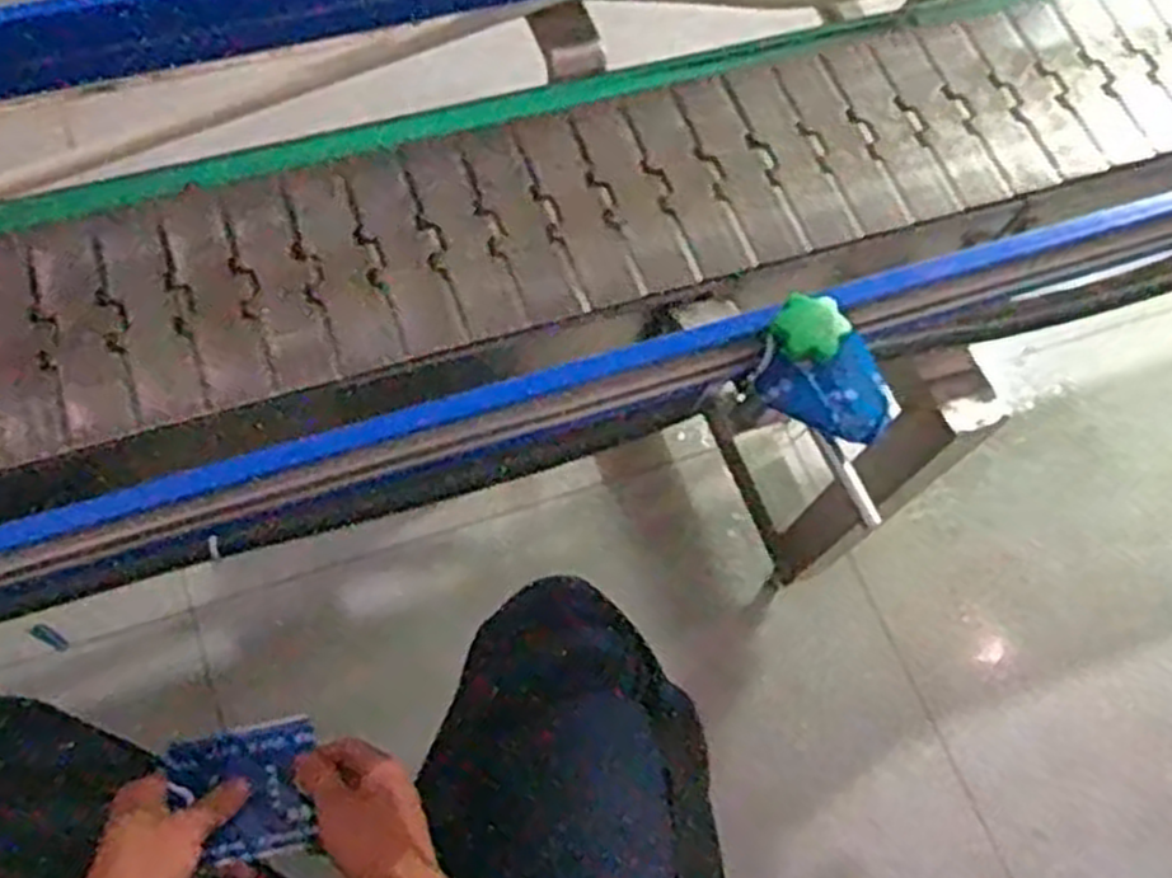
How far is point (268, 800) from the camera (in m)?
0.631
